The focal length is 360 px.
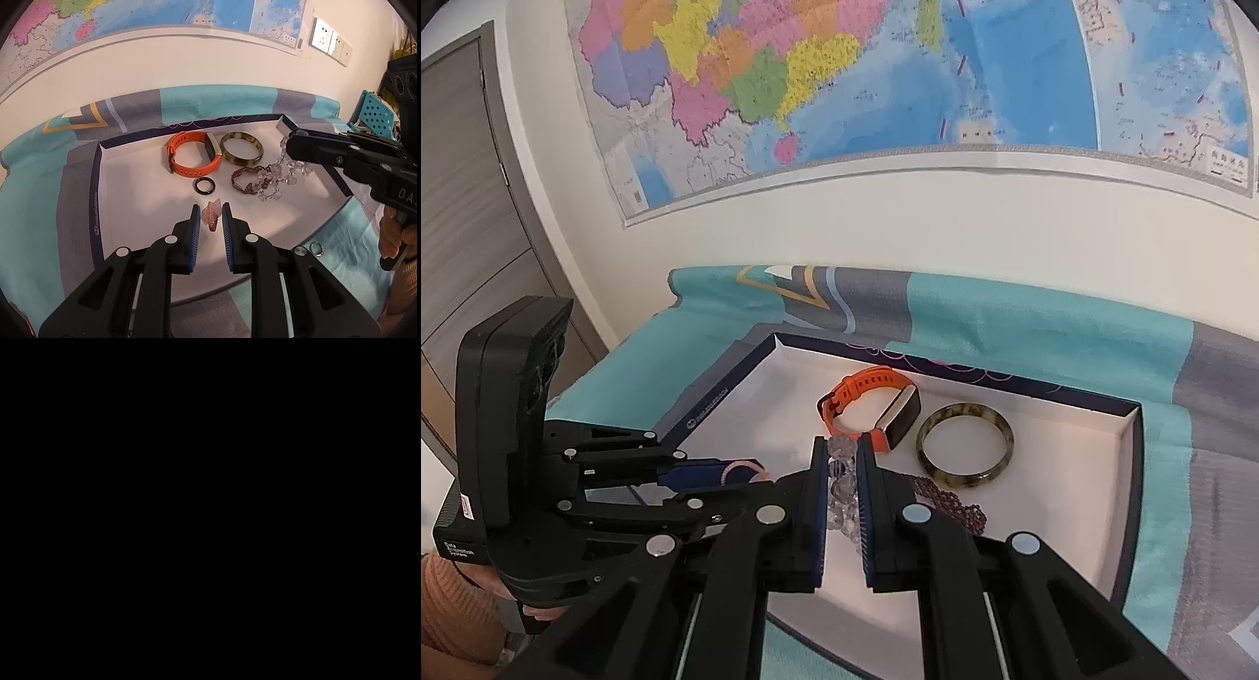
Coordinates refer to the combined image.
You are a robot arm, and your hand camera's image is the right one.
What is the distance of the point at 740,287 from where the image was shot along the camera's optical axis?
0.450 m

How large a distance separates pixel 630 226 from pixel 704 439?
572 mm

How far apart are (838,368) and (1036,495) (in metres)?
0.179

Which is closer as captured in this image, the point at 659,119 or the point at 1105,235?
the point at 1105,235

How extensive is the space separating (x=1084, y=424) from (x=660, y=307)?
81.6 centimetres

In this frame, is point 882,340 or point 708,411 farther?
point 882,340

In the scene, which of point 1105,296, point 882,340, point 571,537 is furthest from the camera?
point 882,340

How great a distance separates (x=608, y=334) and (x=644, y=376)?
3.731ft

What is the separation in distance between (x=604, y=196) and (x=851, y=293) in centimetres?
65.2

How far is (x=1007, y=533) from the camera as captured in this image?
0.495 feet

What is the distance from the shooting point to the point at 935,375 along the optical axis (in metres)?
0.236

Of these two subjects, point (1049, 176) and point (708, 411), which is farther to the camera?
point (708, 411)

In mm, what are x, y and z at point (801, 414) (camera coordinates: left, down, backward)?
(29, 56, -263)

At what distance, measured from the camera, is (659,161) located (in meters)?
0.434

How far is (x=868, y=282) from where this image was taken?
334 mm

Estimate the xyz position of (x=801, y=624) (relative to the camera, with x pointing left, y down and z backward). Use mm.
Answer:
(20, 145, -137)

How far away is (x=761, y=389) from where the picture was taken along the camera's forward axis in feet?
0.981

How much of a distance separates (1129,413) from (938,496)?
0.428 feet

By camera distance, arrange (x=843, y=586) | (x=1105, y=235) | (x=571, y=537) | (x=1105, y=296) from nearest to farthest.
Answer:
(x=571, y=537)
(x=843, y=586)
(x=1105, y=235)
(x=1105, y=296)

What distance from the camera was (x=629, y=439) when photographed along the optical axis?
0.172m

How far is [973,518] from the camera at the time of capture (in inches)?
6.15

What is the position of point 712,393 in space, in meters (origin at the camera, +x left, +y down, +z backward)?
(0.103, 0.043, -0.271)

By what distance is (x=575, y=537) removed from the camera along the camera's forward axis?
90 mm
